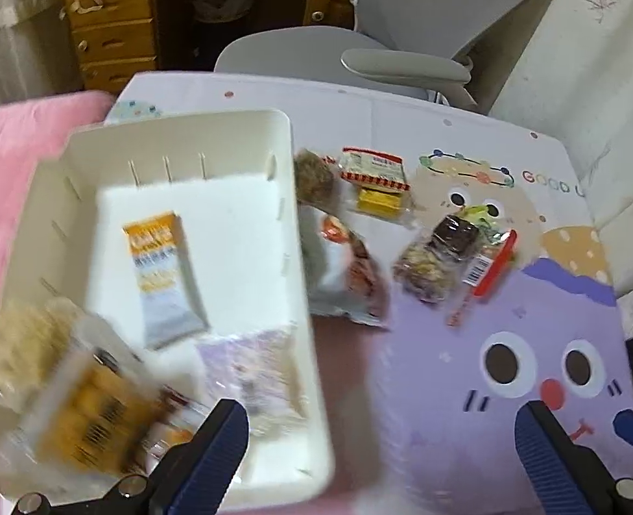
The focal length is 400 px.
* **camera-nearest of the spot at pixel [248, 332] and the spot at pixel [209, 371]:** spot at pixel [209, 371]
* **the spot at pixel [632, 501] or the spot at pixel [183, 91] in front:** spot at pixel [632, 501]
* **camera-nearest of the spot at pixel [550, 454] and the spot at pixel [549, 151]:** spot at pixel [550, 454]
